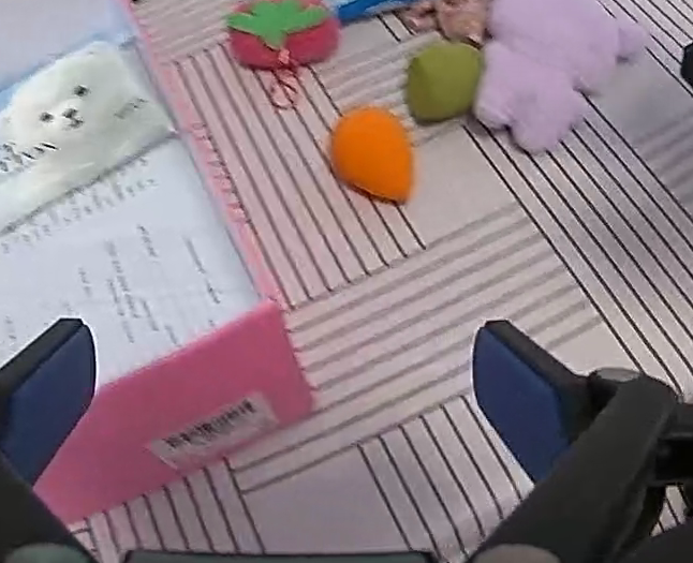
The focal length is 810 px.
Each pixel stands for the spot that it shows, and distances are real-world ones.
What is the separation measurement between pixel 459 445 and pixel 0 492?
273 millimetres

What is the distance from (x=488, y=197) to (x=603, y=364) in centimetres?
10.2

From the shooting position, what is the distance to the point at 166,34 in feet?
1.56

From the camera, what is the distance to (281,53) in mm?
427

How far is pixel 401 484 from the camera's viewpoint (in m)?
0.32

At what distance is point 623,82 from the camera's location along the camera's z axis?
410mm

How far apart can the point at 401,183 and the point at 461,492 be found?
14.8 cm

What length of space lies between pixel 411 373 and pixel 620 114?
0.18m

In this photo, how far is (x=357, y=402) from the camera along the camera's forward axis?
1.130ft

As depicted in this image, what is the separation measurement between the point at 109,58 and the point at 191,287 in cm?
15.5

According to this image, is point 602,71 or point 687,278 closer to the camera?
point 687,278

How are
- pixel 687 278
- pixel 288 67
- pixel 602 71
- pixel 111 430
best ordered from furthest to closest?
1. pixel 288 67
2. pixel 602 71
3. pixel 687 278
4. pixel 111 430

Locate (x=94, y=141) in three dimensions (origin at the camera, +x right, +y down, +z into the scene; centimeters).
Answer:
(-13.5, -7.4, 41.1)

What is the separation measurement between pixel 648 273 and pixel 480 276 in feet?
0.26

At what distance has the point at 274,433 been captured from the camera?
34.1 cm

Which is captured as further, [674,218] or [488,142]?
[488,142]

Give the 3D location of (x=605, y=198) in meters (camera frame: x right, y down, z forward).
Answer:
(0.127, -0.037, 0.377)

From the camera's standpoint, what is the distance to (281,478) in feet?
1.09

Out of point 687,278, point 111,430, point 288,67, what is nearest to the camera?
point 111,430

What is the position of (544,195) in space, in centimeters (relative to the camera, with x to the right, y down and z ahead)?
(9.7, -4.0, 38.3)

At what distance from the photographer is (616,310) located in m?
0.35

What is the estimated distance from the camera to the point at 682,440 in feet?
0.30

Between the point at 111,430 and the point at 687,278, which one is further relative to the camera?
the point at 687,278
